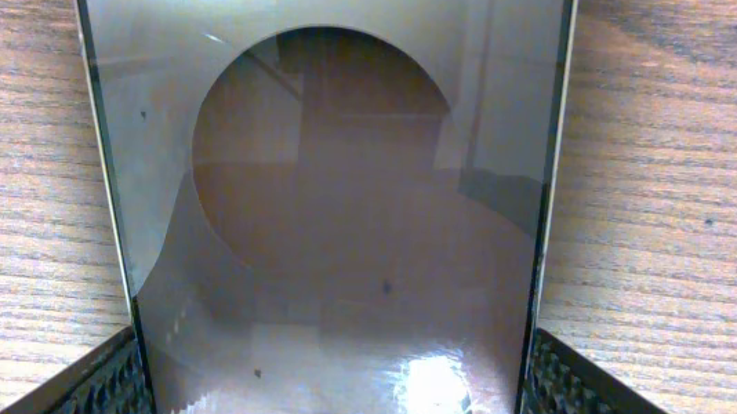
Input: I need the actual distance from point (690, 73) to point (436, 105), not the on-screen one. Give it in millimetres.
Output: 49 millimeters
Input: Tell me the distance between the camera and point (158, 18). Give it in millimetres.
Output: 66 millimeters
Input: camera to point (265, 395) distance pls
Give it in millimetres.
Output: 89 millimeters
Input: At what distance from the camera does point (209, 40) appear? Give it in millimetres.
Output: 67 millimeters
Input: what is distance of point (289, 11) to the camera
Give it in millimetres.
Output: 67 millimeters
Input: the depth at point (425, 377)? Give it in millimetres.
Output: 89 millimeters
Input: Let me know the depth of point (436, 105). Give it in millimetres.
Output: 73 millimeters
Input: Please estimate how far point (425, 377) lies from point (265, 395). Give it in millimetres.
Output: 32 millimeters
